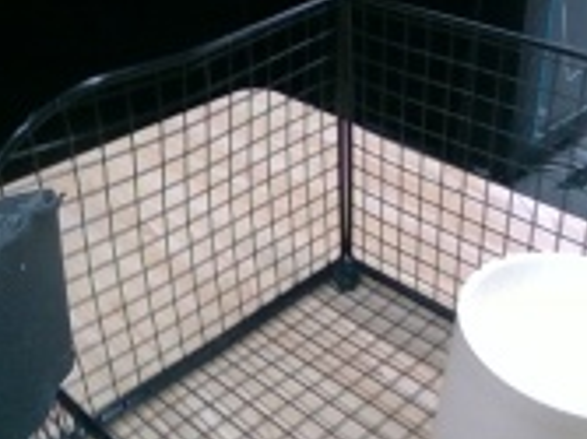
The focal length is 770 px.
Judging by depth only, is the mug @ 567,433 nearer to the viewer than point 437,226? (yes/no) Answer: Yes
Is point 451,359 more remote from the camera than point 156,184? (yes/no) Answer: No
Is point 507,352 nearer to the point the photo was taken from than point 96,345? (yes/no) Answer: Yes
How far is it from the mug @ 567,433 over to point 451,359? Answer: 47 mm
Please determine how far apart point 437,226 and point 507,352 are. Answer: 234 mm
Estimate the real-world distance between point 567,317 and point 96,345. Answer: 240 mm
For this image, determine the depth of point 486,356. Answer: 238 mm
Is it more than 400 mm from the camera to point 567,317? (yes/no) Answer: No
